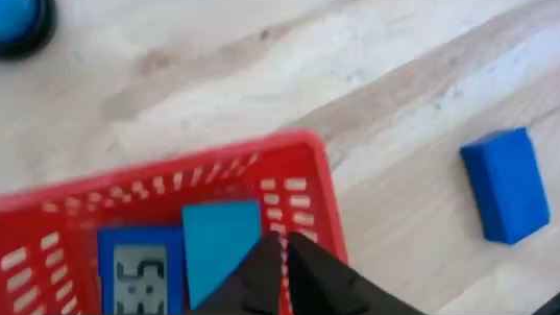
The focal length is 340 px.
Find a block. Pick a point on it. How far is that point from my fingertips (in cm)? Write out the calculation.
Where the fingertips would meet: pixel (281, 243), depth ≈ 11.0 cm
Block: pixel (498, 158), depth ≈ 18.3 cm
Forward = object depth − fingertip depth = 18.3 − 11.0 = 7.3 cm
Right of the fingertips ≈ 12.6 cm
Down from the fingertips ≈ -3.4 cm
Distance = √(forward² + right² + down²) = √(7.3² + 12.6² + (-3.4)²) = 15.0 cm
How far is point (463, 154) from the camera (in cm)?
19.3
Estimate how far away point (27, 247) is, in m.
0.115
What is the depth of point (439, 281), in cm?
19.6
